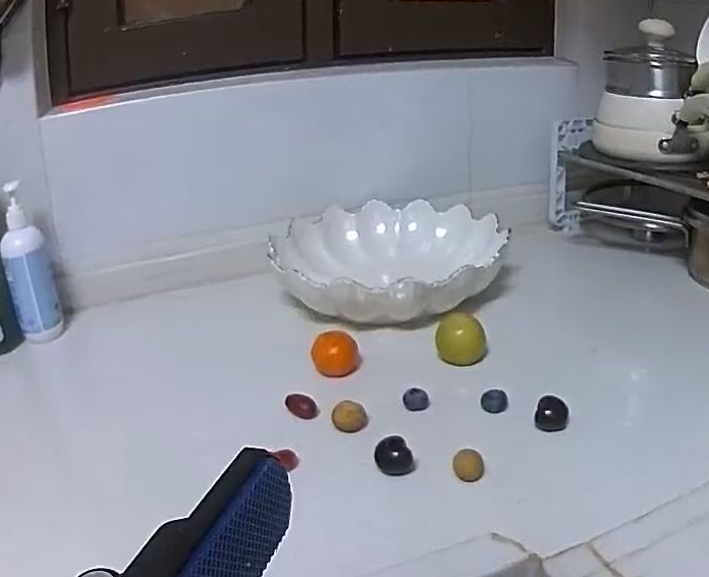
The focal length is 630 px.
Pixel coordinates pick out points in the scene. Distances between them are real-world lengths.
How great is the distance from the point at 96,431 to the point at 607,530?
17.27 inches

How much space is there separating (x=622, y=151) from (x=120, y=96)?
2.196ft

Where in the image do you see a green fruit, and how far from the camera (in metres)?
[460,338], 0.572 metres

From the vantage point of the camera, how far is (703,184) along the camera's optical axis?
2.132 feet

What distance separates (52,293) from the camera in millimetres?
714

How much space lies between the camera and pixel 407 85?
2.726ft

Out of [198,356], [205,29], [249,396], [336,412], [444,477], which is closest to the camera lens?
[444,477]

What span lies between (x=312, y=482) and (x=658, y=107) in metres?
0.607

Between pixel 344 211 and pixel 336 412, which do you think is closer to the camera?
pixel 336 412

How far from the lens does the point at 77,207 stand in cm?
77.0

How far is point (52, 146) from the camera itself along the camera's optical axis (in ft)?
2.403

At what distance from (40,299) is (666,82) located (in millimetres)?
824

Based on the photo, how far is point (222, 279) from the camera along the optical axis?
84.3 cm

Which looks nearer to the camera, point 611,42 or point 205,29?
point 205,29

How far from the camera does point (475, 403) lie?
0.524 meters

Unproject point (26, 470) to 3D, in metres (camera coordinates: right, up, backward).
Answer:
(-0.301, -0.155, -0.488)

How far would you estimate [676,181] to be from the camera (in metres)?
0.662

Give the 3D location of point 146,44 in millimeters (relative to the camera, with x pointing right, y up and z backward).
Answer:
(-302, 316, -781)

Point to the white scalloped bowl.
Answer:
[389,270]
